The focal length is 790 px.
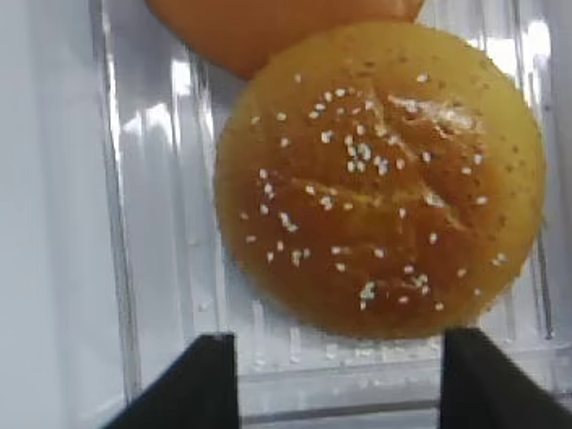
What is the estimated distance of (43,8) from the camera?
0.267m

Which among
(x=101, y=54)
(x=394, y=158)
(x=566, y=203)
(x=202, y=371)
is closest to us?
(x=202, y=371)

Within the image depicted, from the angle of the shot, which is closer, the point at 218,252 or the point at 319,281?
the point at 319,281

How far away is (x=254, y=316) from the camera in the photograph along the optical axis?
9.95 inches

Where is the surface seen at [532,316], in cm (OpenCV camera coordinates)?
(7.5, 3.1, 24.0)

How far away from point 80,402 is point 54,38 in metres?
0.118

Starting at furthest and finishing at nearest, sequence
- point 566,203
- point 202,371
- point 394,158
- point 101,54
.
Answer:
point 101,54
point 566,203
point 394,158
point 202,371

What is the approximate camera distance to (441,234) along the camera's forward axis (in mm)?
207

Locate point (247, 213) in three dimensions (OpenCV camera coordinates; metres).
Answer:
(-0.010, 0.000, 0.218)

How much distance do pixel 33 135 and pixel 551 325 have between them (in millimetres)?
176

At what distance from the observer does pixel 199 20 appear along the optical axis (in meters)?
0.218

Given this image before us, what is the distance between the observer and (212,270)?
255 mm

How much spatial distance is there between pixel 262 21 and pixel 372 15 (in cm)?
3.1

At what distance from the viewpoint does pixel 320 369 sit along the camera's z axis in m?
0.250

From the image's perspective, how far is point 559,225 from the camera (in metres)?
0.239

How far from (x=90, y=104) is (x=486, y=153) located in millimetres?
131

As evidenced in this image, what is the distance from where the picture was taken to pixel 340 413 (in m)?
0.249

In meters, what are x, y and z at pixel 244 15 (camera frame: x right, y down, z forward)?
(-0.011, -0.054, 0.219)

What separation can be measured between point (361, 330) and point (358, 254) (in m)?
0.024

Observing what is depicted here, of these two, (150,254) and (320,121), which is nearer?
(320,121)

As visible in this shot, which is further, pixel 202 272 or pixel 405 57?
pixel 202 272

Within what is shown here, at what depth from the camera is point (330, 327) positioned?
0.733 ft

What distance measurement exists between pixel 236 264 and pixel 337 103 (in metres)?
0.073
